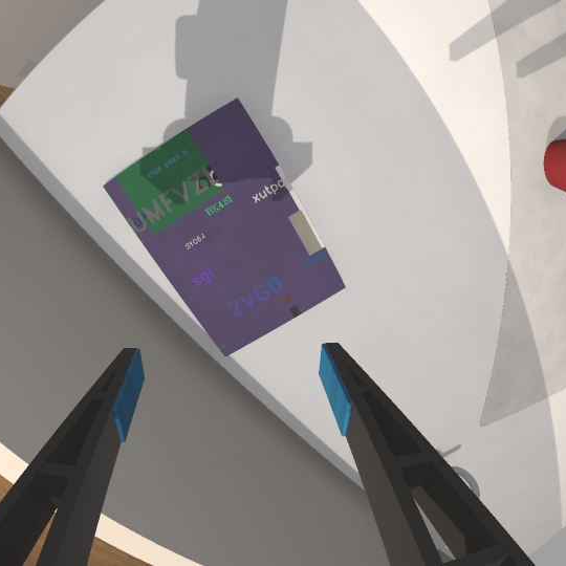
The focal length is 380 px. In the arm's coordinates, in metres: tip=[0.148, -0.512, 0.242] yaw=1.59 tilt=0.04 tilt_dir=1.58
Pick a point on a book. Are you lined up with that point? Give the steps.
Book: pixel (226, 229)
Going straight down, the gripper lands at: (219, 239)
Gap right in the image ≈ 0.006 m
Gap up in the image ≈ 0.008 m
Image right, in the arm's axes = (cos(yaw), sin(yaw)) = (cos(1.59), sin(1.59)) = (-0.019, 1.000)
Image up, in the arm's axes = (-sin(yaw), cos(yaw)) = (-1.000, -0.019)
Move = gap right * image right + gap up * image up = 0.006 * (-0.019, 1.000) + 0.008 * (-1.000, -0.019) = (-0.008, 0.006) m
Goal = tip + move = (0.148, -0.512) + (-0.008, 0.006) = (0.140, -0.506) m
Distance to move = sqrt((-0.008)^2 + 0.006^2) = 0.010 m
Lined up (within 0.02 m)? 0.010 < 0.02, so yes
